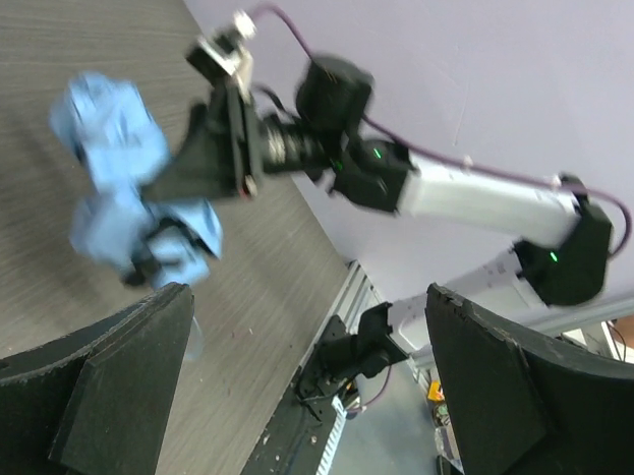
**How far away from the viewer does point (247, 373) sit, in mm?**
513

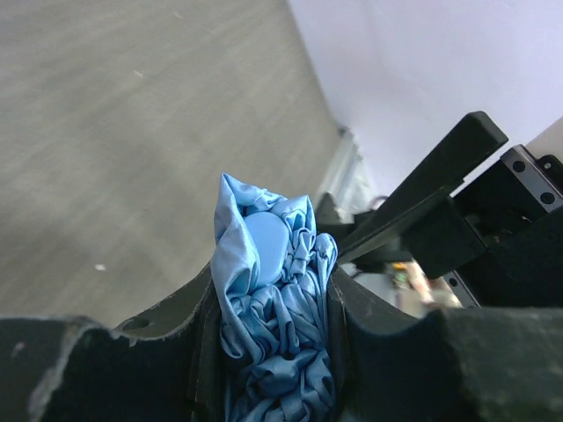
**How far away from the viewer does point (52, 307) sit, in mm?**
233

